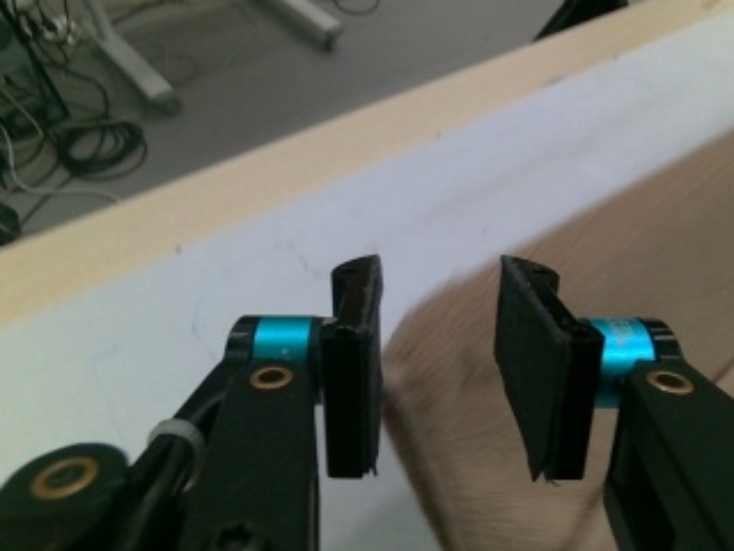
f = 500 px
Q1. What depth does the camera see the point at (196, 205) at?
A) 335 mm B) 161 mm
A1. A) 335 mm

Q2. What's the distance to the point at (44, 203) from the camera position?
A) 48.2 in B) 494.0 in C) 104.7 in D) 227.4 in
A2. A) 48.2 in

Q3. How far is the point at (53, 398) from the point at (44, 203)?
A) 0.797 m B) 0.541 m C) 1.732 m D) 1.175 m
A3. D) 1.175 m

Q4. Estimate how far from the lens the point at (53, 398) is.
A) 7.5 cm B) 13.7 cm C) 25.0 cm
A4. C) 25.0 cm

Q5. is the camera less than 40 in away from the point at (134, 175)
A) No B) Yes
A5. A) No

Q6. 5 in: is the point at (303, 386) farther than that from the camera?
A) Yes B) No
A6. B) No

